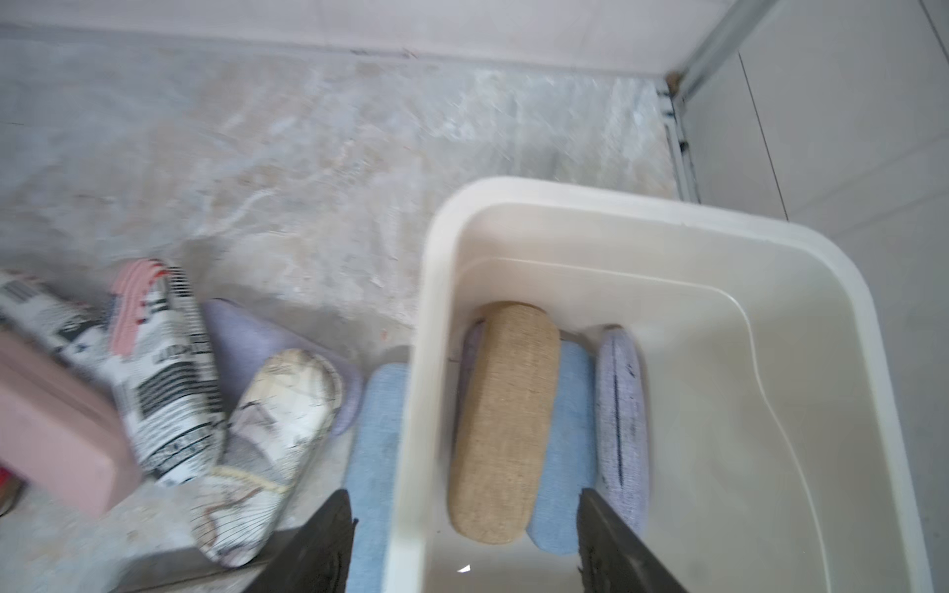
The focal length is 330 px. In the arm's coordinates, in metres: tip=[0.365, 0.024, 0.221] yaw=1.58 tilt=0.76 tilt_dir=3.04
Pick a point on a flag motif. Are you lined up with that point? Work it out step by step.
Flag motif: at (159, 369)
Spot straight below the gripper: (436, 448)
Error right in the image ≈ -0.193 m
Error up in the image ≈ 0.051 m
Image right, in the arm's axes = (cos(yaw), sin(yaw)) = (cos(1.58), sin(1.58)) = (-0.009, 1.000)
Image up, in the arm's axes = (-sin(yaw), cos(yaw)) = (-1.000, -0.009)
Move = error right × image right + error up × image up = -0.193 × (-0.009, 1.000) + 0.051 × (-1.000, -0.009) = (-0.049, -0.193) m
Goal = tip + move = (0.365, 0.024) + (-0.049, -0.193) = (0.316, -0.169) m
Length of the move = √((-0.049)² + (-0.193)²) = 0.199 m
Lined up (within 0.02 m)? 0.199 ≥ 0.02, so no
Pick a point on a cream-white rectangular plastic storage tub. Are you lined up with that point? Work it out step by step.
Cream-white rectangular plastic storage tub: at (411, 436)
Spot straight below the gripper: (436, 448)
Error right in the image ≈ -0.017 m
Error up in the image ≈ 0.015 m
Image right, in the arm's axes = (cos(yaw), sin(yaw)) = (cos(1.58), sin(1.58)) = (-0.009, 1.000)
Image up, in the arm's axes = (-sin(yaw), cos(yaw)) = (-1.000, -0.009)
Move = error right × image right + error up × image up = -0.017 × (-0.009, 1.000) + 0.015 × (-1.000, -0.009) = (-0.015, -0.017) m
Goal = tip + move = (0.365, 0.024) + (-0.015, -0.017) = (0.350, 0.007) m
Length of the move = √((-0.015)² + (-0.017)²) = 0.023 m
Lined up (within 0.02 m)? 0.023 ≥ 0.02, so no
